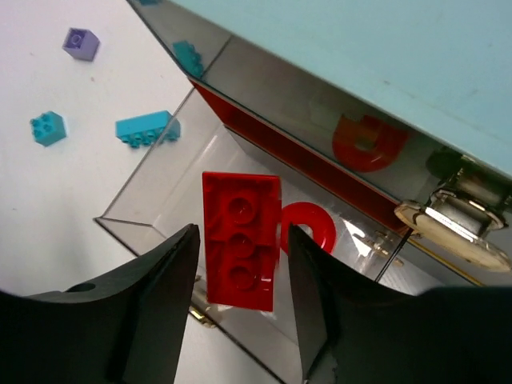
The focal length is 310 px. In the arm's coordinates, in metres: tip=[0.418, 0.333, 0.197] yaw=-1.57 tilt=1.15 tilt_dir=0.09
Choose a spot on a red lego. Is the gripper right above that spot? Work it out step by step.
Red lego: at (242, 203)
Where the gripper would land: (243, 231)
Offset right in the picture ~ 0.003 m
Offset up in the picture ~ 0.010 m
Picture right, in the arm's axes = (cos(yaw), sin(yaw)) = (cos(-1.57), sin(-1.57)) = (0.001, -1.000)
Picture up, in the arm's axes = (-sin(yaw), cos(yaw)) = (1.000, 0.001)
Move = offset right * picture right + offset up * picture up = 0.003 * (0.001, -1.000) + 0.010 * (1.000, 0.001) = (0.010, -0.003) m
Target = tip + move = (0.418, 0.333) + (0.010, -0.003) = (0.428, 0.330) m
Distance to move = sqrt(0.010**2 + (-0.003)**2) = 0.010 m
Lined up (within 0.02 m)? 0.010 < 0.02, so yes
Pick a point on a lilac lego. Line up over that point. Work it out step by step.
Lilac lego: at (81, 44)
Where the gripper would land: (243, 231)
Offset right in the picture ~ -0.258 m
Offset up in the picture ~ 0.273 m
Picture right, in the arm's axes = (cos(yaw), sin(yaw)) = (cos(-1.57), sin(-1.57)) = (0.001, -1.000)
Picture up, in the arm's axes = (-sin(yaw), cos(yaw)) = (1.000, 0.001)
Move = offset right * picture right + offset up * picture up = -0.258 * (0.001, -1.000) + 0.273 * (1.000, 0.001) = (0.273, 0.258) m
Target = tip + move = (0.418, 0.333) + (0.273, 0.258) = (0.691, 0.591) m
Distance to move = sqrt(0.273**2 + 0.258**2) = 0.376 m
Already lined up (within 0.02 m)? 0.376 >= 0.02, so no
